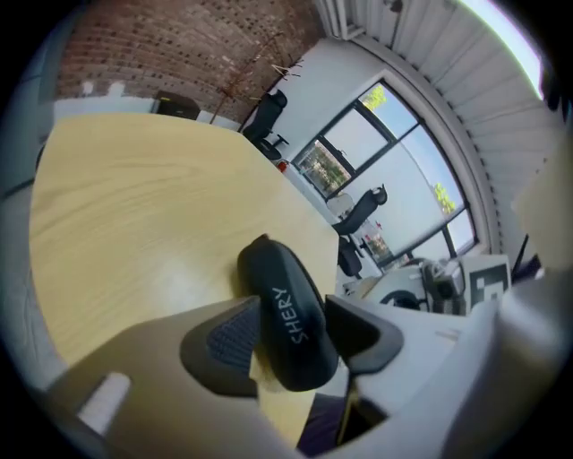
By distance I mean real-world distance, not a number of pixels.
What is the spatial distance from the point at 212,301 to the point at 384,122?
8.510 feet

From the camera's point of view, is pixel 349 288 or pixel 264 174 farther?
pixel 349 288

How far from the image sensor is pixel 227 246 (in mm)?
164

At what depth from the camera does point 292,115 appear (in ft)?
5.36

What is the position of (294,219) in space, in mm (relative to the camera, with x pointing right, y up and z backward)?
(10, 23, -331)

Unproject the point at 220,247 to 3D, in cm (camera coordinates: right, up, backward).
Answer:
(-8.6, -2.4, -15.6)

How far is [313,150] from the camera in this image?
2.01m

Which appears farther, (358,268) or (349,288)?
(349,288)

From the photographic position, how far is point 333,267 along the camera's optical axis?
1.046ft

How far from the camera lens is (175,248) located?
11.5 centimetres

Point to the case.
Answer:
[291,324]

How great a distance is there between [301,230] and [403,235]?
2.44 m

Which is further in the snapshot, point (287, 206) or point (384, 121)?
point (384, 121)

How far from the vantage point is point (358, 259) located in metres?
1.39

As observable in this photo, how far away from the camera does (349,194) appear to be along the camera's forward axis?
6.595 ft

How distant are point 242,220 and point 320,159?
221.2cm

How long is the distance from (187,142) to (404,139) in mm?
2541

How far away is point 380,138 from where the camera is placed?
1.57m
